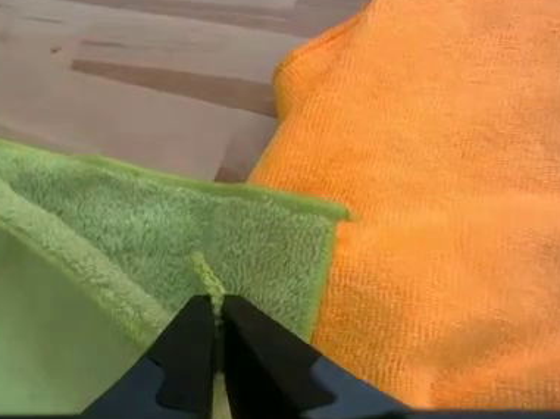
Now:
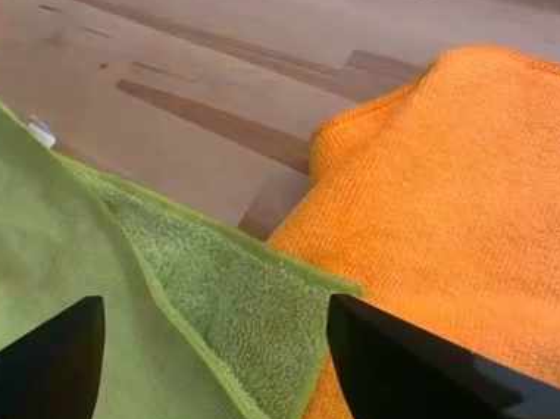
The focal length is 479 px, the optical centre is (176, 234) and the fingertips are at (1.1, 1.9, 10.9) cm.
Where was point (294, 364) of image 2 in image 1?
[291, 298]
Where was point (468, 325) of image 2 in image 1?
[462, 228]
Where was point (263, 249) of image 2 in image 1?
[244, 188]
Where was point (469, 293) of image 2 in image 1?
[457, 199]
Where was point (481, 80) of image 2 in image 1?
out of view
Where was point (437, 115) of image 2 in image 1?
[394, 29]
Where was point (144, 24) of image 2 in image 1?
[90, 3]
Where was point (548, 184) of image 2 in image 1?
[516, 80]
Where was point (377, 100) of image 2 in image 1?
[332, 29]
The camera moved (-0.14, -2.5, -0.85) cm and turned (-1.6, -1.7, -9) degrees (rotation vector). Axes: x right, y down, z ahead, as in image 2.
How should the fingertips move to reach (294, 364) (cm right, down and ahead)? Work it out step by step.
Match in image 1: (291, 298)
Lens distortion: small
With the camera's turn undone = (291, 298) rotated by (1.6, 1.7, 9) degrees = (295, 303)
Shift in y = 303 - 364 = -61 px
Pixels from centre = 303 - 234 = 69 px
Depth = (focal length * move down - pixels from centre * move ahead) / shift = (479 * (-2.5) - 69 * (-0.85)) / (-61) = (-1197.5 - (-58.65)) / (-61) = -1138.85 / (-61) = 18.7 cm
Right of the camera = (x - centre x) * depth / focal length = (294 - 176) * 18.7 / 479 = 4.6 cm
Down from the camera = (y - centre y) * depth / focal length = (364 - 234) * 18.7 / 479 = 5.1 cm
Offset = (right, down, depth) - fingertips = (4.6, 5.1, 18.7) - (1.1, 1.9, 10.9) = (3.5, 3.2, 7.8) cm
If I closed now, would that point be between the fingertips? no
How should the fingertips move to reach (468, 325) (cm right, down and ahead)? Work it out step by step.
Match in image 1: (462, 228)
Lens distortion: small
With the camera's turn undone = (462, 228) rotated by (1.6, 1.7, 9) degrees = (480, 261)
Shift in y = 261 - 325 = -64 px
Pixels from centre = 261 - 234 = 27 px
Depth = (focal length * move down - pixels from centre * move ahead) / shift = (479 * (-2.5) - 27 * (-0.85)) / (-64) = (-1197.5 - (-22.95)) / (-64) = -1174.55 / (-64) = 18.4 cm
Right of the camera = (x - centre x) * depth / focal length = (468 - 176) * 18.4 / 479 = 11.2 cm
Down from the camera = (y - centre y) * depth / focal length = (325 - 234) * 18.4 / 479 = 3.5 cm
Offset = (right, down, depth) - fingertips = (11.2, 3.5, 18.4) - (1.1, 1.9, 10.9) = (10.1, 1.6, 7.5) cm
If I closed now, would that point be between the fingertips? no
